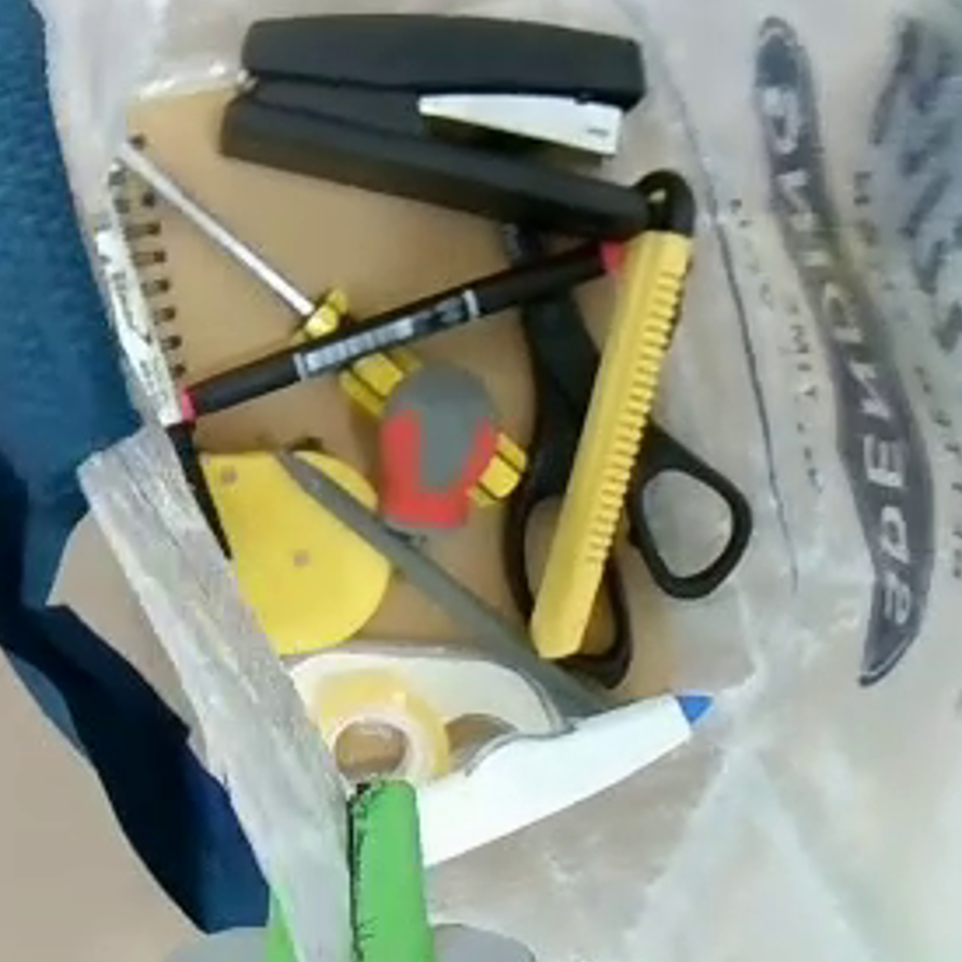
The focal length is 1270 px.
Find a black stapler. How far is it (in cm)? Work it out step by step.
Position in the image: (393, 103)
Edges: (250, 79), (616, 140)
Apparent size = √((616 − 250)² + (140 − 79)²) = 371 px
True size ≈ 10.9 cm
Distance = focal length × true size ÷ apparent size = 1270 × 10.9 ÷ 371 = 37.3 cm
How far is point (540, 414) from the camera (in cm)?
38.7
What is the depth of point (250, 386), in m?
0.369
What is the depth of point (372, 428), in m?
0.384
